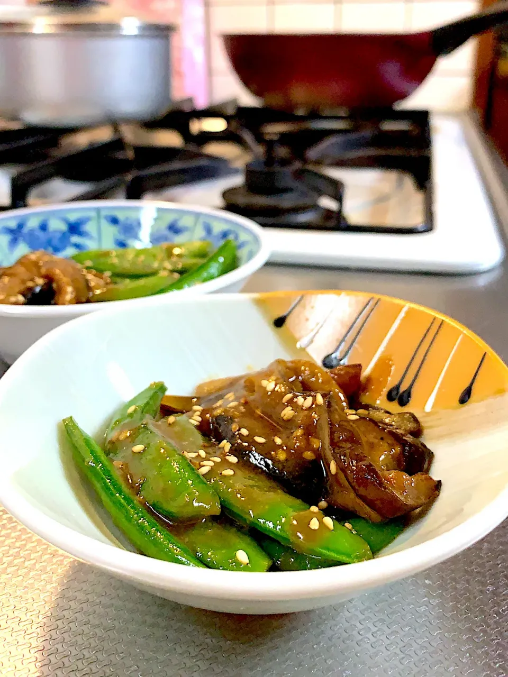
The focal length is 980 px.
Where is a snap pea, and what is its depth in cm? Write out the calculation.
Location: (271, 504)
Opposite edges: (169, 434), (359, 561)
Span in pixels = √((359 - 169)² + (561 - 434)²) = 229 px
Real span ≈ 6.1 cm
Distance from the camera = focal length · real span / span in pixels = 980 · 6.1 / 229 = 26.1 cm
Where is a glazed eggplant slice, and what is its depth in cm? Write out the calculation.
Location: (274, 423)
Opposite edges: (229, 382), (323, 473)
Span in pixels = √((323 - 229)² + (473 - 382)²) = 131 px
Real span ≈ 3.9 cm
Distance from the camera = focal length · real span / span in pixels = 980 · 3.9 / 131 = 29.2 cm
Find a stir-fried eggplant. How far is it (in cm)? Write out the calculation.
Location: (322, 439)
Opposite edges: (200, 386), (438, 490)
Span in pixels = √((438 - 200)² + (490 - 386)²) = 260 px
Real span ≈ 7.6 cm
Distance from the camera = focal length · real span / span in pixels = 980 · 7.6 / 260 = 28.6 cm
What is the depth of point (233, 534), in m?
0.263
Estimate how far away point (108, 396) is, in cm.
30.7
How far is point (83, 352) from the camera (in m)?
0.299
